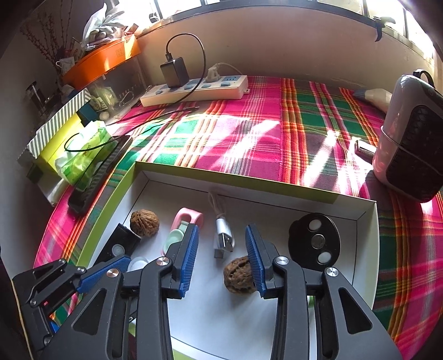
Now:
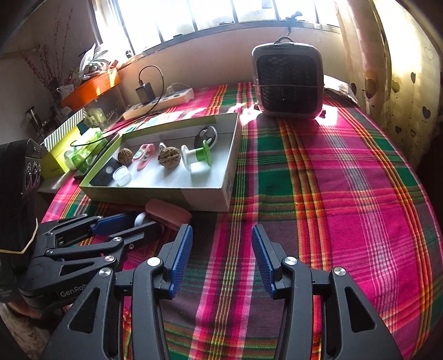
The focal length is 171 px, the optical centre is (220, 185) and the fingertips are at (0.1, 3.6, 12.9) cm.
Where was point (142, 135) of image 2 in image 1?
[177, 175]
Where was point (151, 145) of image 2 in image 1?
[198, 215]
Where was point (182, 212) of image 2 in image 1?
out of view
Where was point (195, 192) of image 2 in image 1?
out of view
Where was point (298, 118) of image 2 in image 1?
[409, 199]
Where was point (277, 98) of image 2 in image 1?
[403, 168]
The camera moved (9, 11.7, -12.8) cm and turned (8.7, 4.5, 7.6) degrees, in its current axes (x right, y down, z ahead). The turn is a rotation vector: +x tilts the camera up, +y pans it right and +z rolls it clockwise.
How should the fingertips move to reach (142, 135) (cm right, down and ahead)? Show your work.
In image 1: (177, 175)
Lens distortion: too large to triangulate
Depth by eye ≈ 29.3 cm
Right of the camera ≈ -14.9 cm
Down from the camera ≈ -9.6 cm
From the fingertips = (right, down, depth) − fingertips = (-14.9, -9.6, 29.3) − (0.1, 3.6, 12.9) = (-15.0, -13.2, 16.4) cm
Is that point where the fingertips would close? no
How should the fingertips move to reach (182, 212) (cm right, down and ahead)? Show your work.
In image 1: out of view, so can't triangulate
Depth by eye ≈ 15.4 cm
Right of the camera = (x − centre x) × depth / focal length = (182 − 220) × 15.4 / 171 = -3.4 cm
Down from the camera = (y − centre y) × depth / focal length = (212 − 185) × 15.4 / 171 = 2.4 cm
From the fingertips = (right, down, depth) − fingertips = (-3.4, 2.4, 15.4) − (0.1, 3.6, 12.9) = (-3.5, -1.2, 2.5) cm
Is that point where the fingertips would close? no
